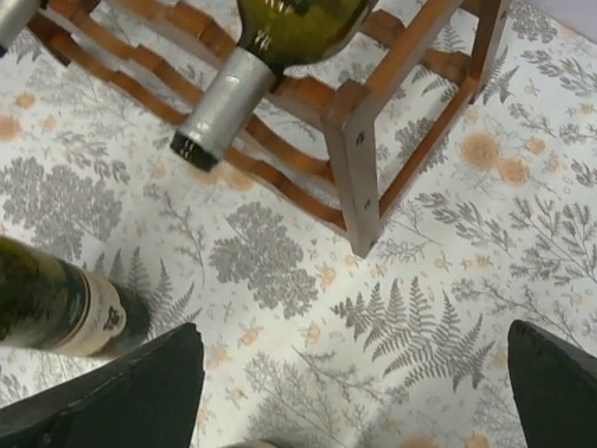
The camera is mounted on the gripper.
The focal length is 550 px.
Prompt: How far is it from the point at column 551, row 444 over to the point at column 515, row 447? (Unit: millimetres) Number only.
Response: 412

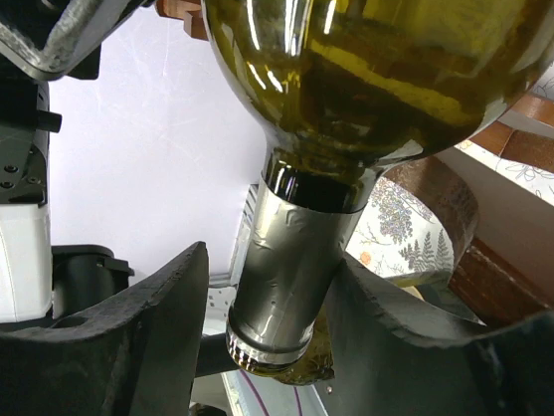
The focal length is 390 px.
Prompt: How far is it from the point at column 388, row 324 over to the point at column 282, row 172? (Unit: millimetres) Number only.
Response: 44

